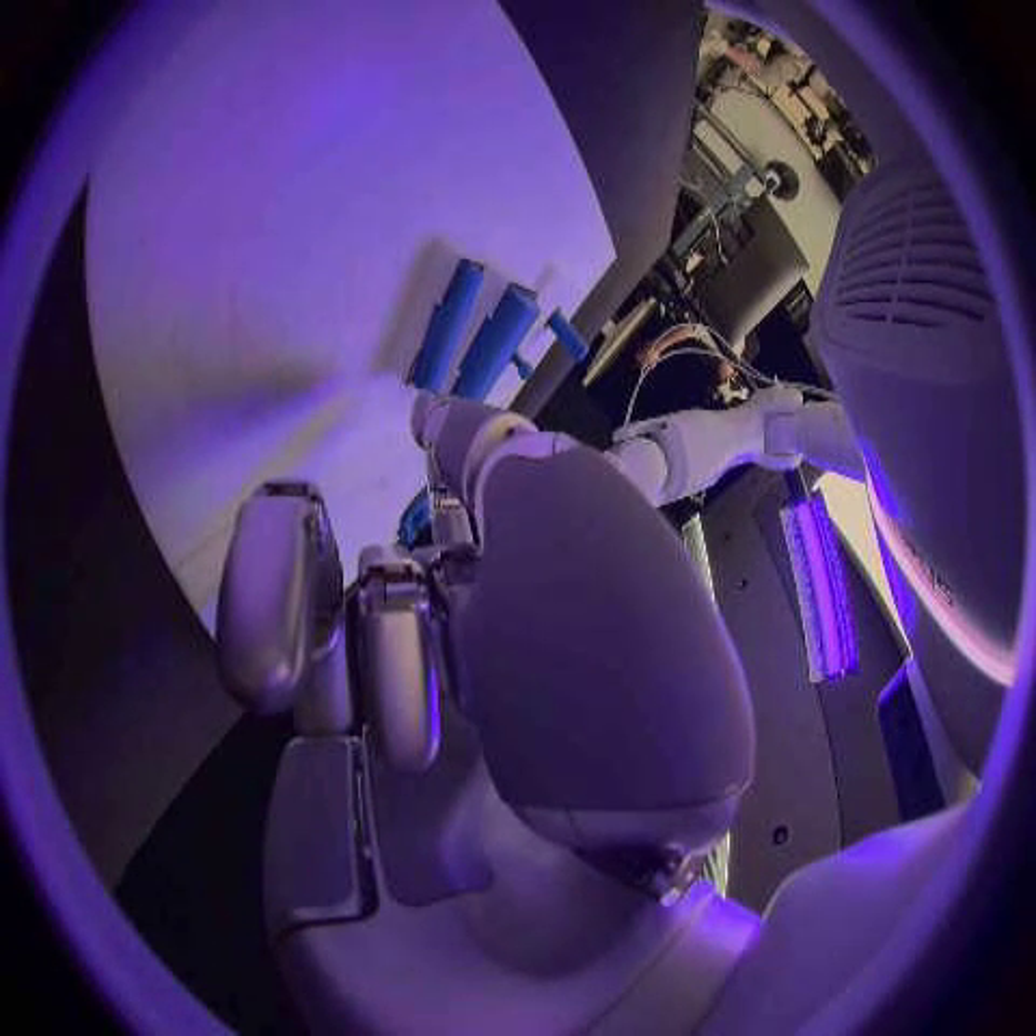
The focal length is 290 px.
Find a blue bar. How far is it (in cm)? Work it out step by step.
Pixel: (497, 339)
Edge pixels: (476, 334), (511, 355)
Apparent size = √((511 − 476)² + (355 − 334)²) = 41 px
Real size ≈ 2.1 cm
Depth = focal length × real size / apparent size = 290 × 2.1 / 41 = 14.9 cm
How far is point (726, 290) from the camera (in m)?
0.92
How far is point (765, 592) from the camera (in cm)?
155.0
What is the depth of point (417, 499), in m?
0.33
